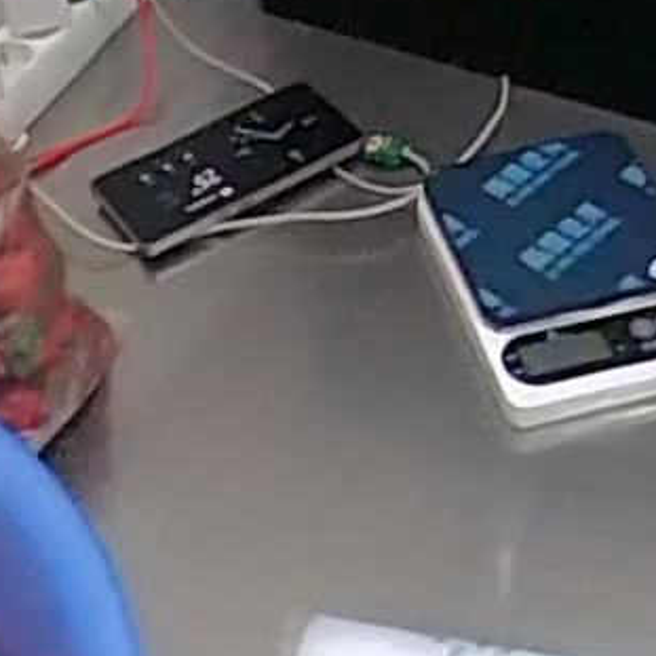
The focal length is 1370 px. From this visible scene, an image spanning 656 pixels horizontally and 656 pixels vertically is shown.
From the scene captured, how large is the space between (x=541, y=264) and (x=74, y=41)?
37.0cm

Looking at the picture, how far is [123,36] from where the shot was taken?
969 mm

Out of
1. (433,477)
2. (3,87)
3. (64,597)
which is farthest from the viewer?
(3,87)

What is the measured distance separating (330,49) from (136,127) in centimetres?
15.9

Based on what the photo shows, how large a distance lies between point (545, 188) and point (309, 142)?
160 millimetres

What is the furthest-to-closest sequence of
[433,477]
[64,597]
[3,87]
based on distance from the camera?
[3,87], [433,477], [64,597]

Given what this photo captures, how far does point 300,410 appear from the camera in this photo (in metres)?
0.799

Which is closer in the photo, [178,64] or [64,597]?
[64,597]

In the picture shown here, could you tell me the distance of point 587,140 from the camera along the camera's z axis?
0.866 m

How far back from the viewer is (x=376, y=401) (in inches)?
31.64

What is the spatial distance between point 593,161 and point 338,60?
224mm

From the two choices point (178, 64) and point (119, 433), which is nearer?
point (119, 433)

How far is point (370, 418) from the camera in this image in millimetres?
795

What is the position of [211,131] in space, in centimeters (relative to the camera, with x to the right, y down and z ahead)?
(-7.6, -12.9, 89.4)

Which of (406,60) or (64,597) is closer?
(64,597)

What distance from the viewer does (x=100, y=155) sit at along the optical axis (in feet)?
2.933

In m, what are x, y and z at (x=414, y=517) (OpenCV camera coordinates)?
(0.046, 0.101, 0.767)

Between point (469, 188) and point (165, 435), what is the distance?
0.233 metres

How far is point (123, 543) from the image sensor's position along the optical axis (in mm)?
759

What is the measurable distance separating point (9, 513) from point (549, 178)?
0.395m

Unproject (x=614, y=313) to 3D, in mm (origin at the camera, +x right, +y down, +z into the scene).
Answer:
(157, -9, 772)

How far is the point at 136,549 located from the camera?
0.759 metres

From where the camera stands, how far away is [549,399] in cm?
74.9
